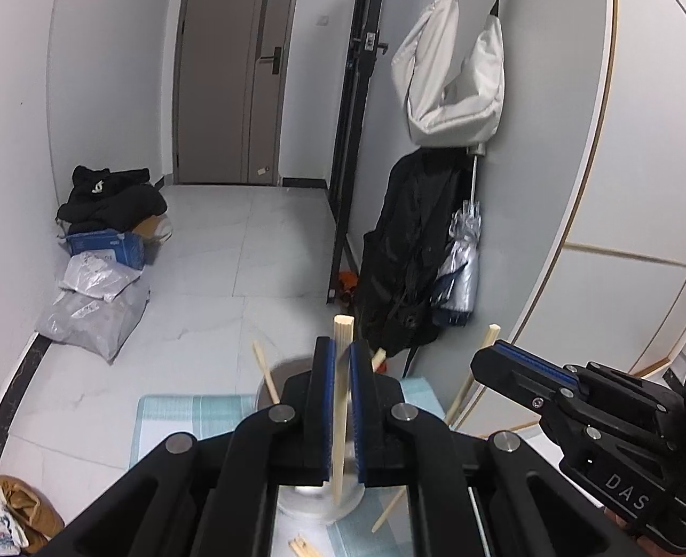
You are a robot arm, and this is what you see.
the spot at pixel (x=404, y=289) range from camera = 24.6 in.
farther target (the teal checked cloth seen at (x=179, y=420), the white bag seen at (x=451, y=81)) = The white bag.
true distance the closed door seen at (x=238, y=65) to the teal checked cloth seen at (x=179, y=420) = 94.0 in.
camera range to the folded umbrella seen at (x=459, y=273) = 21.6 in.
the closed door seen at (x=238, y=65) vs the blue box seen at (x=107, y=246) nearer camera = The blue box.
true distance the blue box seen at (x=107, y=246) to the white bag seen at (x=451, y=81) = 50.7 in.
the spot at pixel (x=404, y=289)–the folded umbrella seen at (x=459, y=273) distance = 4.6 in.
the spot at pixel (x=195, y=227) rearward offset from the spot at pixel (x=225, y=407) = 53.0 in.
